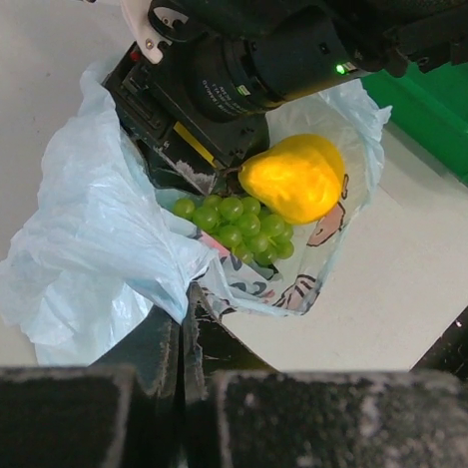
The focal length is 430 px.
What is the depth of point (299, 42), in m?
0.195
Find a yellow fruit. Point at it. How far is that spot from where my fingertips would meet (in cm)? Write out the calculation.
Where the fingertips would meet: at (183, 295), depth ≈ 14.9 cm
Yellow fruit: at (292, 175), depth ≈ 32.0 cm
Forward = object depth - fingertip depth = 32.0 - 14.9 = 17.1 cm
Right of the fingertips ≈ 7.9 cm
Down from the fingertips ≈ -6.7 cm
Distance = √(forward² + right² + down²) = √(17.1² + 7.9² + (-6.7)²) = 20.0 cm
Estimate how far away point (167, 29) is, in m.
0.239
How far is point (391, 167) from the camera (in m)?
0.412
